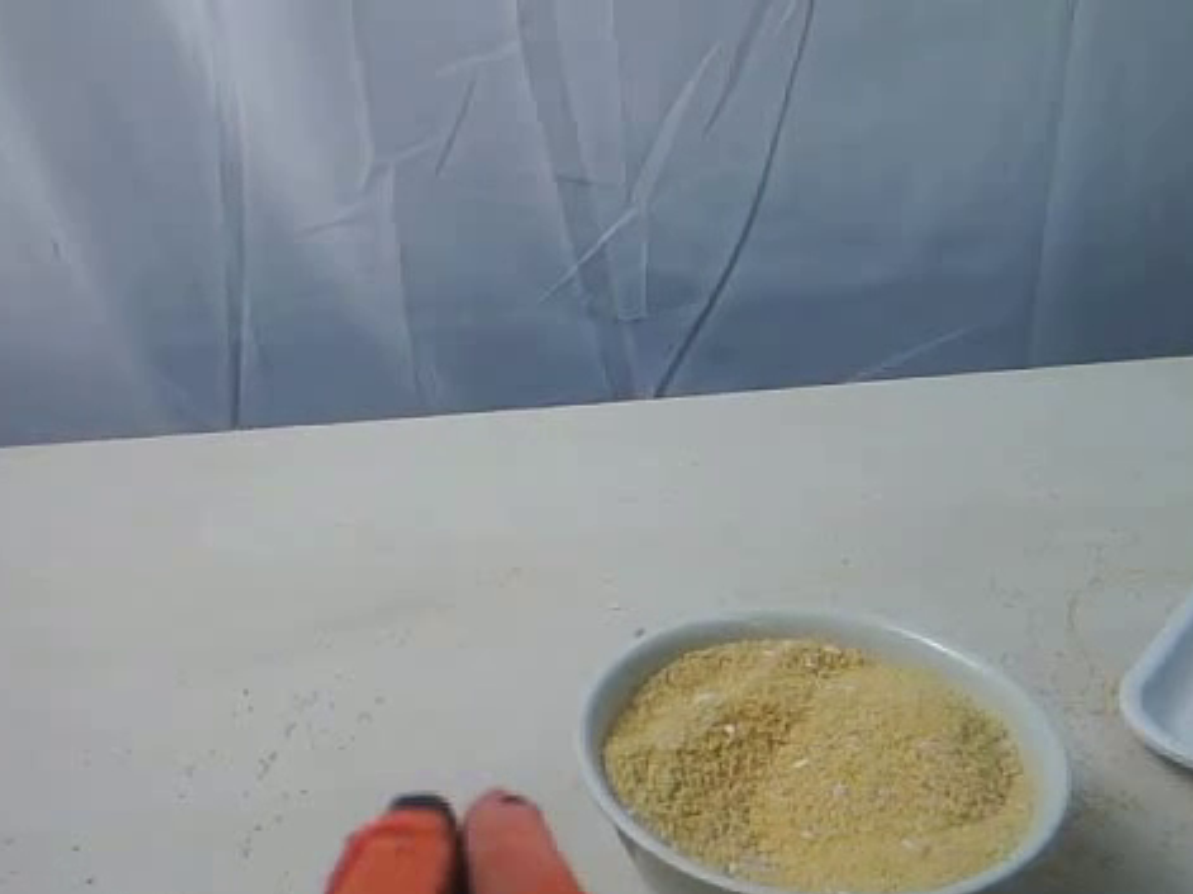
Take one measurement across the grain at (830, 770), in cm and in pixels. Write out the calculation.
True span ≈ 11.1 cm
Endpoints: (614, 724), (1032, 814)
Span in the image = √((1032 − 614)² + (814 − 724)²) = 428 px
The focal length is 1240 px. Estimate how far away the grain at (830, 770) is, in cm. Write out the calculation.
Depth = focal length × true span ÷ span in the image = 1240 × 11.1 ÷ 428 = 32.2 cm
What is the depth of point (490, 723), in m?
0.450
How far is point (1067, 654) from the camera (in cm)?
45.8
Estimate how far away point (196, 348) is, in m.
0.799
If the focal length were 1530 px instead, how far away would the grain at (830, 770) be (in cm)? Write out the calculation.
Depth = focal length × true span ÷ span in the image = 1530 × 11.1 ÷ 428 = 39.7 cm
